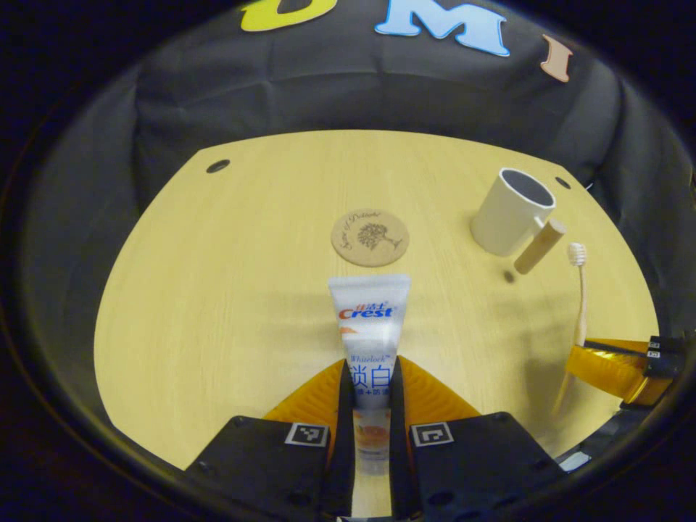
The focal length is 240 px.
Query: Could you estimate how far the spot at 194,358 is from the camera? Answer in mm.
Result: 188 mm.
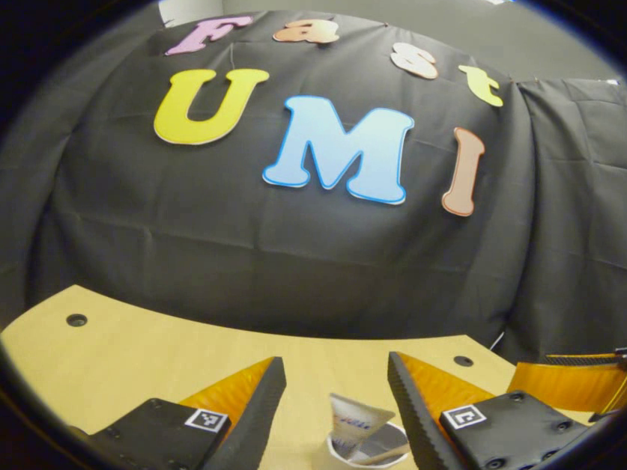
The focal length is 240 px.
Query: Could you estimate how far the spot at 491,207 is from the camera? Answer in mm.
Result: 731 mm.
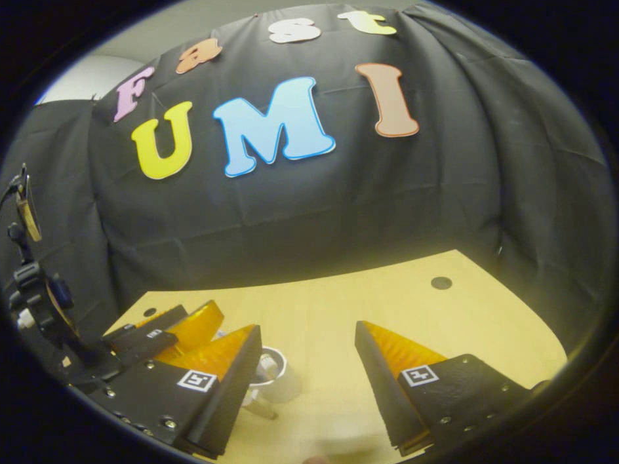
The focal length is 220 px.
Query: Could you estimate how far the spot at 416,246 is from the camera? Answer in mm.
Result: 601 mm.
